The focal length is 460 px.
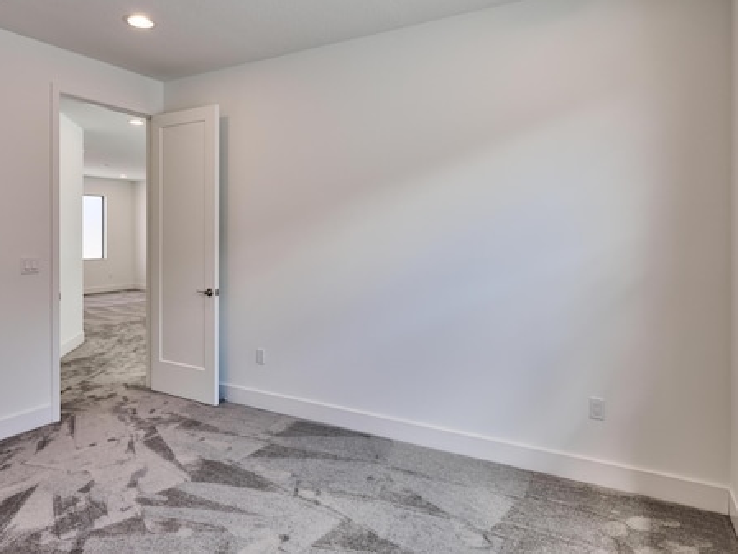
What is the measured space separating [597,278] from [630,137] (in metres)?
0.75

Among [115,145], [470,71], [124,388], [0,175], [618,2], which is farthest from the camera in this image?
[115,145]

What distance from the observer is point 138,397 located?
13.4ft

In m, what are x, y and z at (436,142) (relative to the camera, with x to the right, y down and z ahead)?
(0.43, -0.84, 2.77)

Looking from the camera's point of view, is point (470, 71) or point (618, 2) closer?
point (618, 2)

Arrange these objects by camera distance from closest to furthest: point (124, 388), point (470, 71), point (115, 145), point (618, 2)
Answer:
point (618, 2) → point (470, 71) → point (124, 388) → point (115, 145)

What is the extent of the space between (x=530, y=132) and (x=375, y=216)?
1.12 m

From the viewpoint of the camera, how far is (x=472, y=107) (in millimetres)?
2623

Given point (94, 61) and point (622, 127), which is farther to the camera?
point (94, 61)

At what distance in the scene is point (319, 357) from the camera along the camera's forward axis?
343 cm

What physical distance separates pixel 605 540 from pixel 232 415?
2.57 meters

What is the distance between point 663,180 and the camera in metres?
2.14

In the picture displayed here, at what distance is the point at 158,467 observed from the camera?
9.36 ft

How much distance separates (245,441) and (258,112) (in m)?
2.35

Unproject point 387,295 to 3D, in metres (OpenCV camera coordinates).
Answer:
(0.13, 0.10, 3.07)

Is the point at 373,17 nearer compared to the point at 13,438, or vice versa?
the point at 373,17

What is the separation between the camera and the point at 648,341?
2.25 meters

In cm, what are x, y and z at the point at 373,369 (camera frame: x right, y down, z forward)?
(5, 60, 318)

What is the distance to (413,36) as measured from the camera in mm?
2808

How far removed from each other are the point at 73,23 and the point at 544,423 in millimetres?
3733

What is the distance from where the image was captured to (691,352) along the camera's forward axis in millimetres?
2158

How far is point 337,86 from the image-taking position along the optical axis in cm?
317

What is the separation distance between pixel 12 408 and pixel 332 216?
2.48 m
